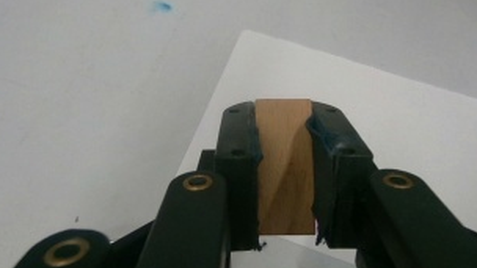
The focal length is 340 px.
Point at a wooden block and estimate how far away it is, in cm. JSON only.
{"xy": [281, 115], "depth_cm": 10.1}
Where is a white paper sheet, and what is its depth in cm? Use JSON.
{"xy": [432, 130], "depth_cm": 17.7}
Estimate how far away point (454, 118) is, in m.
0.18
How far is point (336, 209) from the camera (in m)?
0.09
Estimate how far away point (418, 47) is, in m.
0.19
